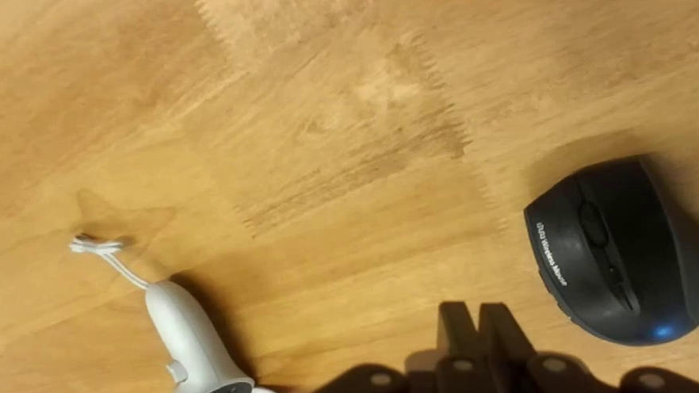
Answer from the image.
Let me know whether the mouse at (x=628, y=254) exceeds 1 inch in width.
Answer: Yes.
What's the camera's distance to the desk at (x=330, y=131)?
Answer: 11 inches.
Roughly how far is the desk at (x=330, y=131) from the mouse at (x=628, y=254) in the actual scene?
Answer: 6 inches.
